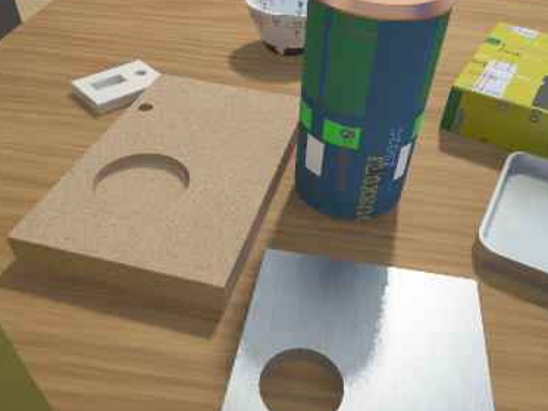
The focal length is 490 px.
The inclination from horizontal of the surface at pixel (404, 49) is 90°.
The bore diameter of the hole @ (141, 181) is 2.1 inches.
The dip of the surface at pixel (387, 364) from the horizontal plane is 0°.
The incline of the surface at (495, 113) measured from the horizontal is 90°.
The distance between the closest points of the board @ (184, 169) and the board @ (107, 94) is 0.2 inches.
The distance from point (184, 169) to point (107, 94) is 4.6 inches.
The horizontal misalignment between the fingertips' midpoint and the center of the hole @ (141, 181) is 7.6 inches.
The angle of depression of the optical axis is 41°.
